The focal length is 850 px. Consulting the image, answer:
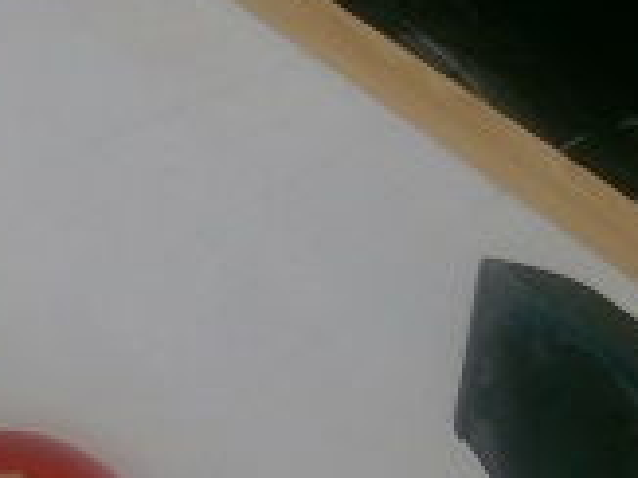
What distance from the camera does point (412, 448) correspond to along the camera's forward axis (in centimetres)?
28.7

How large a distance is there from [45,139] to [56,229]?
0.169 ft

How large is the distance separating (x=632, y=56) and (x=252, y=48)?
1.396 meters

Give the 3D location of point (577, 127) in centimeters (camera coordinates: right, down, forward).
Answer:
(47.7, -20.9, 177.2)

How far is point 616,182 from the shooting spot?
68.44 inches

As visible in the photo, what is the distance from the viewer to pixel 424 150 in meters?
0.421

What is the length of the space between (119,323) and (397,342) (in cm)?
10.4

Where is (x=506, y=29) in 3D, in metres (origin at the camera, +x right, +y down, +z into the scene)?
(0.361, -0.417, 1.847)

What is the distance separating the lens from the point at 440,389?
0.312m

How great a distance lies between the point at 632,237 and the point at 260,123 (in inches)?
7.86

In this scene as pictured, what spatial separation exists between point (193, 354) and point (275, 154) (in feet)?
0.411

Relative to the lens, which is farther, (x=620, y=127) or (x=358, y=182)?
(x=620, y=127)

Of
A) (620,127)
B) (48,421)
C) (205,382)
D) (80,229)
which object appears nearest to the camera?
(48,421)

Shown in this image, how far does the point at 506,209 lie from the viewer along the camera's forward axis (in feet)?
1.347

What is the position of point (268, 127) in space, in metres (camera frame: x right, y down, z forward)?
(-0.025, -0.050, 0.392)

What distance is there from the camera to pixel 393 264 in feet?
1.158

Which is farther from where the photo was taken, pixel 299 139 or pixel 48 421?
pixel 299 139

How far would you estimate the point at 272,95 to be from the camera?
0.410 meters

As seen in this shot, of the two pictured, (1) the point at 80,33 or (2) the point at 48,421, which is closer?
(2) the point at 48,421

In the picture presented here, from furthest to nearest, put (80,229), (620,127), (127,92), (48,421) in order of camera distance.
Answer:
(620,127), (127,92), (80,229), (48,421)

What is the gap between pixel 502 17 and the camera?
1.846 meters

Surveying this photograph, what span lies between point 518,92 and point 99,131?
156.5 cm

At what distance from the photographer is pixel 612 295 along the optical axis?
391 millimetres
